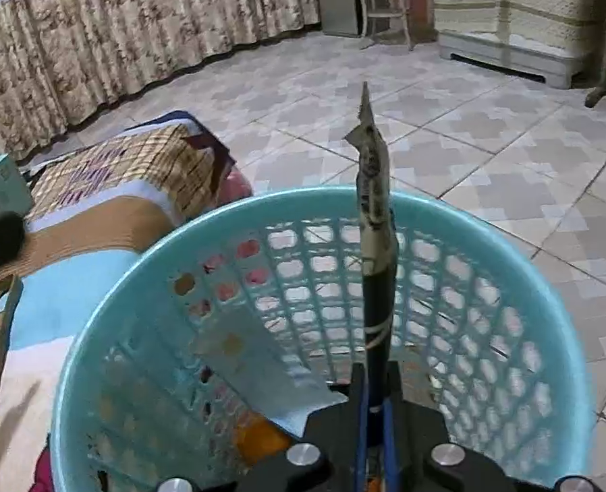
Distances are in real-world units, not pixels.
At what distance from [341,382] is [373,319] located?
258 millimetres

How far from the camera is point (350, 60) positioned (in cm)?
208.1

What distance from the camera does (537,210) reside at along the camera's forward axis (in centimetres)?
93.4

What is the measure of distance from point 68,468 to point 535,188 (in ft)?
3.816

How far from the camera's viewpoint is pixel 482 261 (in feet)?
0.668

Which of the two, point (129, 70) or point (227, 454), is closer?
point (227, 454)

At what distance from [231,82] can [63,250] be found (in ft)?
6.703

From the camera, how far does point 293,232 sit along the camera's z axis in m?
0.266

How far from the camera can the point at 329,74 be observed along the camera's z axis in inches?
76.30

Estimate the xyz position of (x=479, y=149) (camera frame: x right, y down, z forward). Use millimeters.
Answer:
(541, -310, 1192)

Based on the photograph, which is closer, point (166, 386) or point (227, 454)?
point (166, 386)

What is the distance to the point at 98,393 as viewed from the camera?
7.49 inches

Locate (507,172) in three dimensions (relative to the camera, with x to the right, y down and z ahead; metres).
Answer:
(0.579, -0.218, 1.080)

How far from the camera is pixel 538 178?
3.391 ft

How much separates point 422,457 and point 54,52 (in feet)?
8.515

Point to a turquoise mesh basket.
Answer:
[562,336]

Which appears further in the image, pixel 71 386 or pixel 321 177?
pixel 321 177

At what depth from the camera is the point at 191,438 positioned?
0.255m
